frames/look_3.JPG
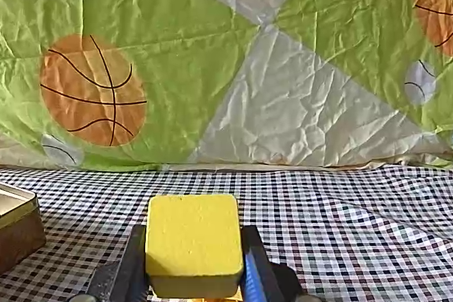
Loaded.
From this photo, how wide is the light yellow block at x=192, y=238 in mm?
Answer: 29 millimeters.
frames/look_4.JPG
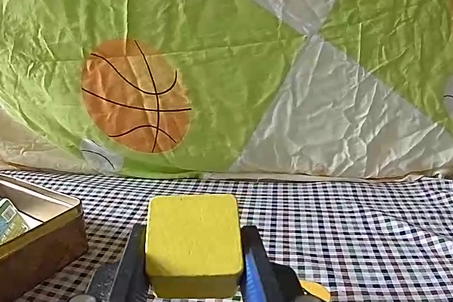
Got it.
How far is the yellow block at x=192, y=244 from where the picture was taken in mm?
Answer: 105 millimeters.
